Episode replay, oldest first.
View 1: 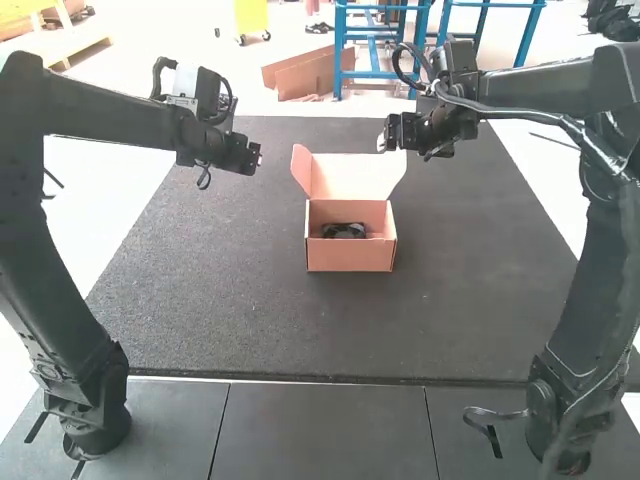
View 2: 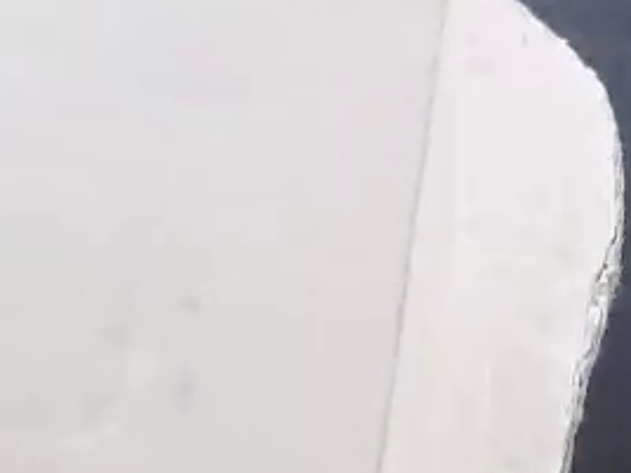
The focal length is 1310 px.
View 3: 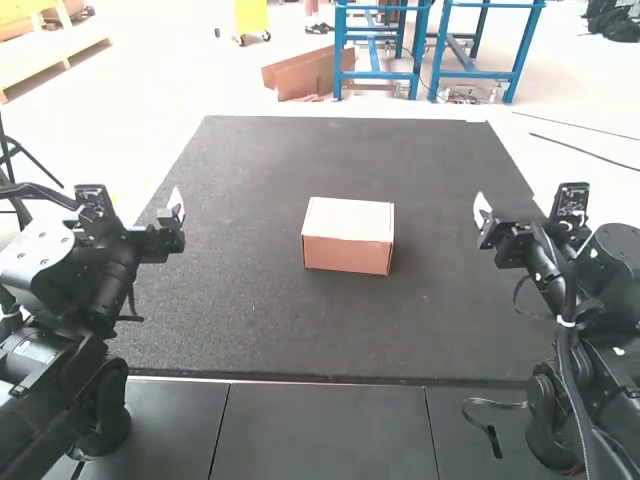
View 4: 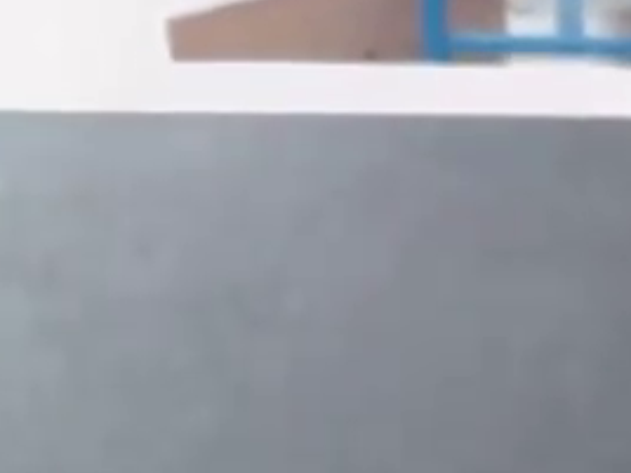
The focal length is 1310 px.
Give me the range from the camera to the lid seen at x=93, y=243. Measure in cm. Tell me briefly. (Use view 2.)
Its depth is about 21.8 cm.

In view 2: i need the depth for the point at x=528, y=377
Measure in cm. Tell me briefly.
It's roughly 12.9 cm from the lens.

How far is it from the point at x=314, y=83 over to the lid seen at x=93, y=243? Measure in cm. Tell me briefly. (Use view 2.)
approx 4.7 cm

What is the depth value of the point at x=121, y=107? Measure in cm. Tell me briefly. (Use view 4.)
I'd estimate 105.1 cm.

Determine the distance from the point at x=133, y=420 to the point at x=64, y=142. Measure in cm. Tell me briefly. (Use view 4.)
I'd say 42.5 cm.

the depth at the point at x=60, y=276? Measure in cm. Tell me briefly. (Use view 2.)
21.9 cm or so.

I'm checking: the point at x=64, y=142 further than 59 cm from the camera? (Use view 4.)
Yes.

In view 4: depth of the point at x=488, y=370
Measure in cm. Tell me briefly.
62.8 cm from the camera.

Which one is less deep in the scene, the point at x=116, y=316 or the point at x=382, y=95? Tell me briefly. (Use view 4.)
The point at x=116, y=316 sits closer.

